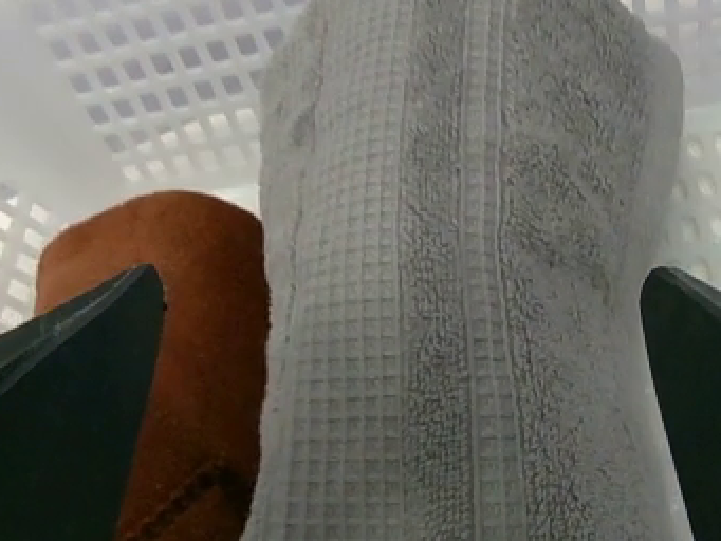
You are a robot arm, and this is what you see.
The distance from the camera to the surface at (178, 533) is 20.0 cm.
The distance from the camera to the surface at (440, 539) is 15.1 cm.
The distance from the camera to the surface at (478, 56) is 19.3 cm.
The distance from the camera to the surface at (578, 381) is 16.7 cm.
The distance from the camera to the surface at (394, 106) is 19.1 cm.
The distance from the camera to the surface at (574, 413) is 16.3 cm.
